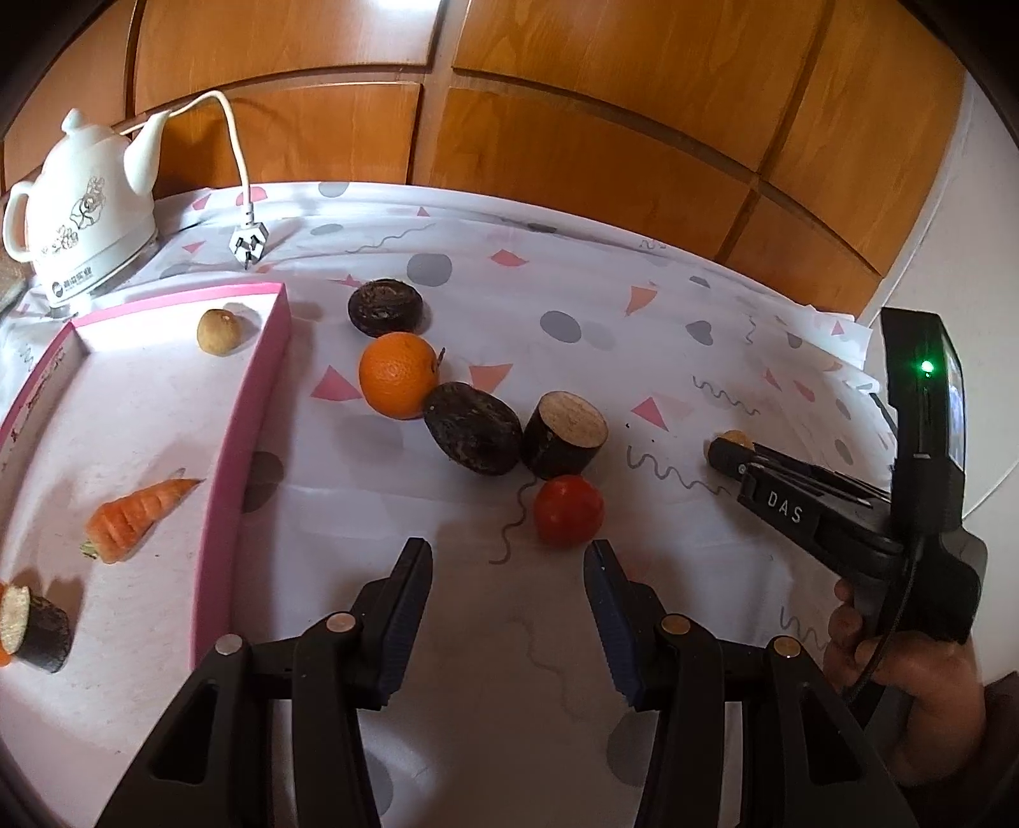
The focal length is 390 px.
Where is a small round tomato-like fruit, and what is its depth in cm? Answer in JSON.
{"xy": [567, 504], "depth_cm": 14.9}
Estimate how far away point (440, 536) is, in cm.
14.7
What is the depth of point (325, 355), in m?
0.19
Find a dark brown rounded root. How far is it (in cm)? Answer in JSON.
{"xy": [564, 435], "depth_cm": 16.5}
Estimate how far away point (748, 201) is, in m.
0.35
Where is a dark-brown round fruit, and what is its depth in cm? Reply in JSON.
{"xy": [472, 427], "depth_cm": 14.8}
